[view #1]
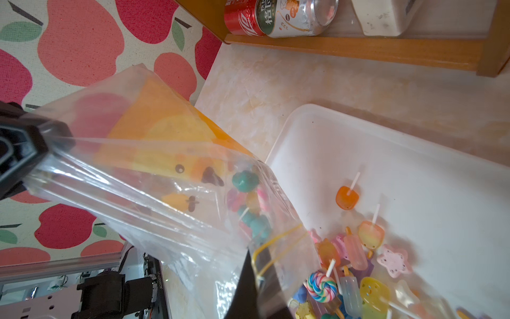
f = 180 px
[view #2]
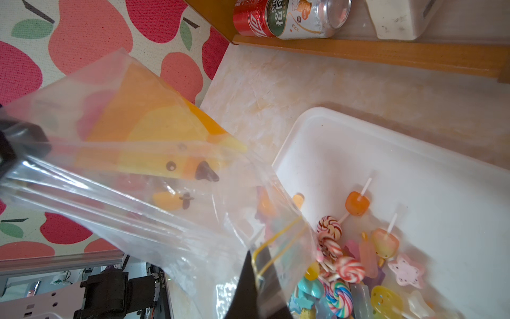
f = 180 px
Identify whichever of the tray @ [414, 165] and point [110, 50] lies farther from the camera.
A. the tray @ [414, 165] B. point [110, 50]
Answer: B. point [110, 50]
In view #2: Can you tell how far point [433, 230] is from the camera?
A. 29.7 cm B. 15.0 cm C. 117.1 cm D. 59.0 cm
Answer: B. 15.0 cm
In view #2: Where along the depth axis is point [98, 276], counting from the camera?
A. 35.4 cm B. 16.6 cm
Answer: A. 35.4 cm
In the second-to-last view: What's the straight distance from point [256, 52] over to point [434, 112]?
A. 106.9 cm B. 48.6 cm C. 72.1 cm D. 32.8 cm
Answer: D. 32.8 cm
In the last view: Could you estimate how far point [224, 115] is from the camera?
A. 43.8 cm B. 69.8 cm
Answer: A. 43.8 cm
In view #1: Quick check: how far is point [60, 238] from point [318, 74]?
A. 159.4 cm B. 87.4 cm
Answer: B. 87.4 cm
